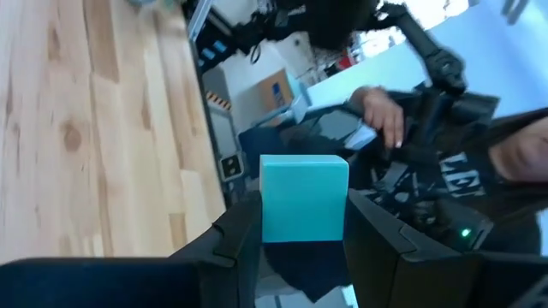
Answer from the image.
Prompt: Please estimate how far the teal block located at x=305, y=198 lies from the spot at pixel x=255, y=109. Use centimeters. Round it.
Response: ~309 cm

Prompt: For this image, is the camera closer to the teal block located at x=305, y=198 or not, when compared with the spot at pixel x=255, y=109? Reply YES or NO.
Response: YES

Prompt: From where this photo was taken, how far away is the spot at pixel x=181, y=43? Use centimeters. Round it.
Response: ~57 cm

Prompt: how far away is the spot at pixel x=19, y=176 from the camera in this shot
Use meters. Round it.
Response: ~0.25 m

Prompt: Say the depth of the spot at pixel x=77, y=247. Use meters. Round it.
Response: ~0.27 m

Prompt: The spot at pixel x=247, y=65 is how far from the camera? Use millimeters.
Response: ~3394 mm

